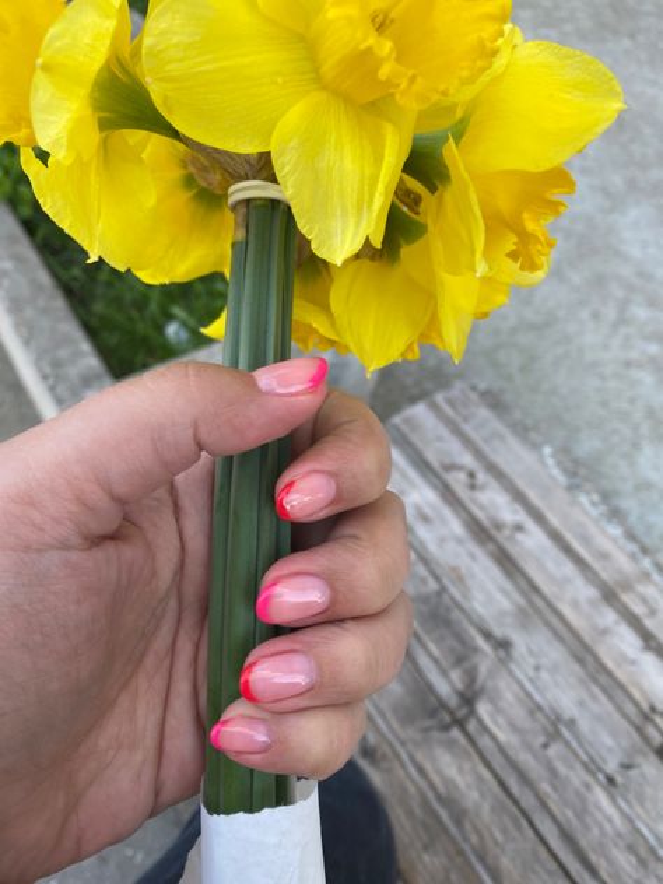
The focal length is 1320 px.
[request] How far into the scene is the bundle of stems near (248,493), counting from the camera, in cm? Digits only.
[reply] 23.7
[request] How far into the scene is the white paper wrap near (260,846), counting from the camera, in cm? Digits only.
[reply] 24.3
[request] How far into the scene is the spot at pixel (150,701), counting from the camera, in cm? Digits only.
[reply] 29.7
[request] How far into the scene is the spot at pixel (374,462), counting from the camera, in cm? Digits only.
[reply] 27.4
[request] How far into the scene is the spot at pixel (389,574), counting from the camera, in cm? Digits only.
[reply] 27.6
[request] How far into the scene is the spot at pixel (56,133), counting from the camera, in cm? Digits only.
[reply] 20.3
